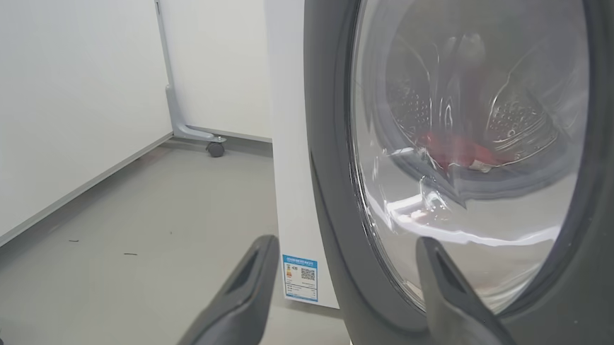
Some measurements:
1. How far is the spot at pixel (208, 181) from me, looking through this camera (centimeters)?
107.7 centimeters.
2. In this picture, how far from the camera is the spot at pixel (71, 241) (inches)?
33.4 inches.
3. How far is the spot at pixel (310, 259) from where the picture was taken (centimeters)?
57.2 centimeters.
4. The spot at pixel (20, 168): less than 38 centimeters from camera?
No.
